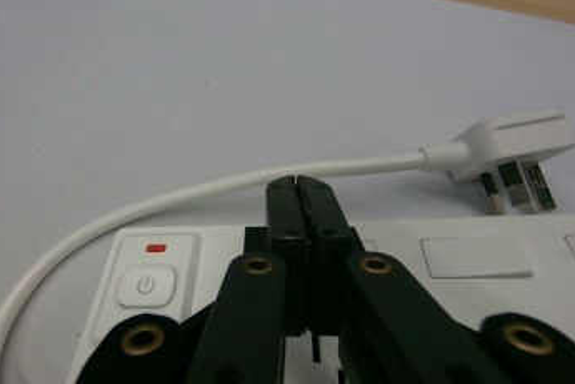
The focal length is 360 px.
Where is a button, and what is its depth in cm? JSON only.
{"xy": [145, 289], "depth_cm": 11.3}
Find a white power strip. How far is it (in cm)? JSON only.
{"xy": [530, 264], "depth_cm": 10.8}
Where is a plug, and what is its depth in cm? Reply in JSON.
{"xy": [509, 142], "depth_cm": 13.1}
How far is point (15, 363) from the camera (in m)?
0.13
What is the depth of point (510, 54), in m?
0.22
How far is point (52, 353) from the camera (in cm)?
12.8
